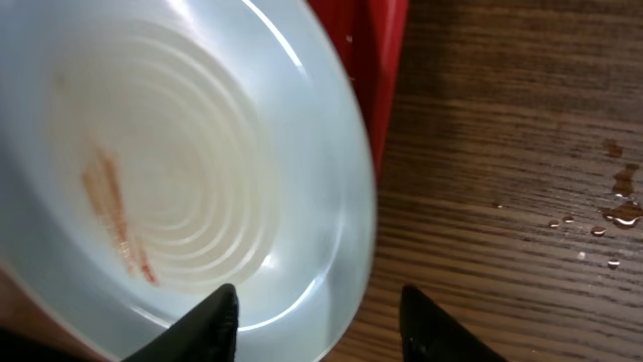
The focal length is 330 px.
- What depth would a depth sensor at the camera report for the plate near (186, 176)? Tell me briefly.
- The camera is 13.5 centimetres from the plate.
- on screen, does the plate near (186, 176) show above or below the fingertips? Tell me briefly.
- The plate near (186, 176) appears above the fingertips in the picture.
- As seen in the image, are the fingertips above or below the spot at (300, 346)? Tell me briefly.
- The fingertips appear above the spot at (300, 346) in the image.
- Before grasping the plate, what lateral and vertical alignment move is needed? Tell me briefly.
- 5.5 centimetres to the left and 1.6 centimetres up.
